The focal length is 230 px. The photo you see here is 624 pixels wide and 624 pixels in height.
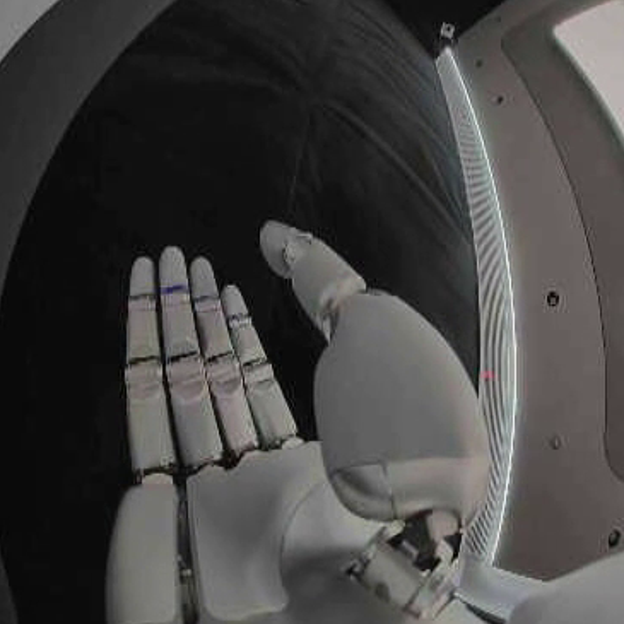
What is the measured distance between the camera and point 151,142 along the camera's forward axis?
1.458 feet

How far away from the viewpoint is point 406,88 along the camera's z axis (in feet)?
3.962

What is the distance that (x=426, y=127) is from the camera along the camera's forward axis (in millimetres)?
1224

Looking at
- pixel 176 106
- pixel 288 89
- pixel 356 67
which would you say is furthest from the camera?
pixel 356 67

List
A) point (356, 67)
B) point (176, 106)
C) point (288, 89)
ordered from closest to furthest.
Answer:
point (176, 106)
point (288, 89)
point (356, 67)

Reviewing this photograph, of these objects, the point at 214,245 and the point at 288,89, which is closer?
the point at 214,245

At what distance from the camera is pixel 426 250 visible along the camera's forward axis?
3.205 feet

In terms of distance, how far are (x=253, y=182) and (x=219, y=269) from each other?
0.753 feet

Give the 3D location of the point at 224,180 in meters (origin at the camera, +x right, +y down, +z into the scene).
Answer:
(-0.229, -0.281, 0.550)

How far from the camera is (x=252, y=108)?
0.616 m

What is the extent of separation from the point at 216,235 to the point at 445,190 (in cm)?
130.4

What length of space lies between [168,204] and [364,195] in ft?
2.163

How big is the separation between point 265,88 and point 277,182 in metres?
0.325

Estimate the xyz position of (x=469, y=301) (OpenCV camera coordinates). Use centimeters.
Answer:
(89.8, -4.7, 115.1)

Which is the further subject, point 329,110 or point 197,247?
point 329,110

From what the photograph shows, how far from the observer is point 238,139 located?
582 millimetres

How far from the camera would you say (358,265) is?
29.42 inches

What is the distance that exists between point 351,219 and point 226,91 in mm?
539

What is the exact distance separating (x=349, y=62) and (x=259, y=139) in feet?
2.579

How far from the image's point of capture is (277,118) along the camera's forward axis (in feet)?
2.168

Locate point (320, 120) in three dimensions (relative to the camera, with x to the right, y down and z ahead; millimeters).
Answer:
(37, -575, 758)

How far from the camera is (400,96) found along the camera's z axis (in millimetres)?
1137
